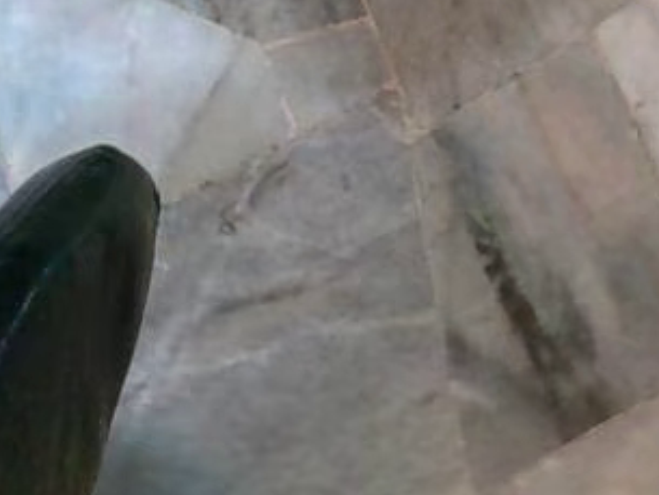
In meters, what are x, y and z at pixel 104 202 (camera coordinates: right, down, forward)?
(-0.022, -0.005, 0.087)

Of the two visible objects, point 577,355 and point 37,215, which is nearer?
point 37,215

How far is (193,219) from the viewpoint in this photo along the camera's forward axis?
697 millimetres

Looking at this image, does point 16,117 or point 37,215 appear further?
point 16,117

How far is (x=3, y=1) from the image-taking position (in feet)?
2.323

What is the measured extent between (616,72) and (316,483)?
16.09 inches

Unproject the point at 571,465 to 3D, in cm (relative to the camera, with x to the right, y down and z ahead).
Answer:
(18.8, 16.9, 68.8)

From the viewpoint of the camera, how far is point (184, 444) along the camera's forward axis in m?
0.684

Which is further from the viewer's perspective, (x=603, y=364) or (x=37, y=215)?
(x=603, y=364)

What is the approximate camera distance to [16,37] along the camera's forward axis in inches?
27.78

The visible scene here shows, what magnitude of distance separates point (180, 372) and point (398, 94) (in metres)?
0.279

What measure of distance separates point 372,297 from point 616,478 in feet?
0.774

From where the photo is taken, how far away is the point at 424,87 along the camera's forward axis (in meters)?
0.707

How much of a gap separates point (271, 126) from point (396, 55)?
118 millimetres

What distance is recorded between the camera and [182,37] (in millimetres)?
707

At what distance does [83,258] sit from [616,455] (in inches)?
26.66

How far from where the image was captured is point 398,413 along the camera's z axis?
689 millimetres

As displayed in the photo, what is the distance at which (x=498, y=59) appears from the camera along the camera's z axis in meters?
0.711

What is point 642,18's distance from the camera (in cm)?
71.8

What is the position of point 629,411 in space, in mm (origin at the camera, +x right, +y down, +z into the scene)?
(236, 128, 691)

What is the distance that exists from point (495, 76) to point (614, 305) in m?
0.208
